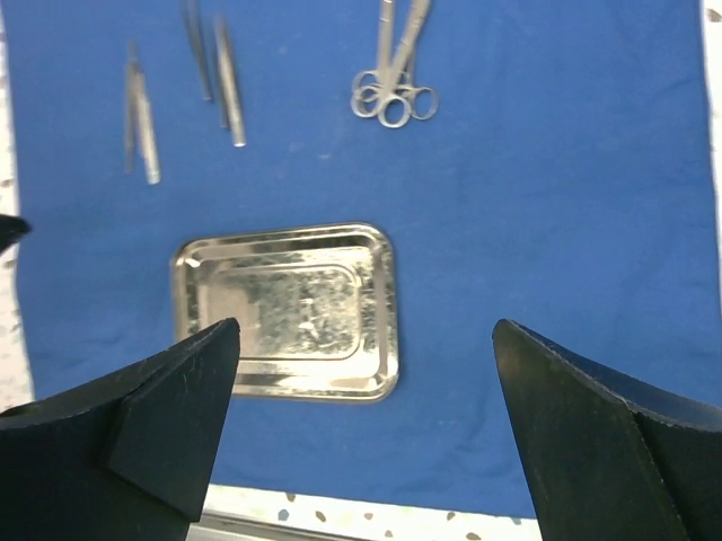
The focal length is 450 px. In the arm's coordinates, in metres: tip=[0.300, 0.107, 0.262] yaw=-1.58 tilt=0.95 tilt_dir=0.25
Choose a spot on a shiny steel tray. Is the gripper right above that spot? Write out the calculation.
Shiny steel tray: pixel (309, 293)
Where the gripper would land: (466, 306)
Error right in the picture: about -0.148 m
Error up in the picture: about 0.011 m
Picture right, in the arm's axes = (cos(yaw), sin(yaw)) = (cos(-1.58), sin(-1.58)) = (-0.009, -1.000)
Picture up, in the arm's axes = (-sin(yaw), cos(yaw)) = (1.000, -0.009)
Move = error right * picture right + error up * picture up = -0.148 * (-0.009, -1.000) + 0.011 * (1.000, -0.009) = (0.012, 0.148) m
Target = tip + move = (0.300, 0.107) + (0.012, 0.148) = (0.312, 0.255) m
Distance to move = sqrt(0.012^2 + 0.148^2) = 0.148 m
Lined up (within 0.02 m)? 0.148 >= 0.02, so no
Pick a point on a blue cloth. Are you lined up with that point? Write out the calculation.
Blue cloth: pixel (549, 205)
Where the gripper would land: (466, 306)
Error right in the picture: about 0.068 m
Error up in the picture: about 0.082 m
Picture right, in the arm's axes = (cos(yaw), sin(yaw)) = (cos(-1.58), sin(-1.58)) = (-0.009, -1.000)
Picture up, in the arm's axes = (-sin(yaw), cos(yaw)) = (1.000, -0.009)
Move = error right * picture right + error up * picture up = 0.068 * (-0.009, -1.000) + 0.082 * (1.000, -0.009) = (0.081, -0.069) m
Target = tip + move = (0.300, 0.107) + (0.081, -0.069) = (0.381, 0.038) m
Distance to move = sqrt(0.081^2 + (-0.069)^2) = 0.106 m
Lined up (within 0.02 m)? 0.106 >= 0.02, so no
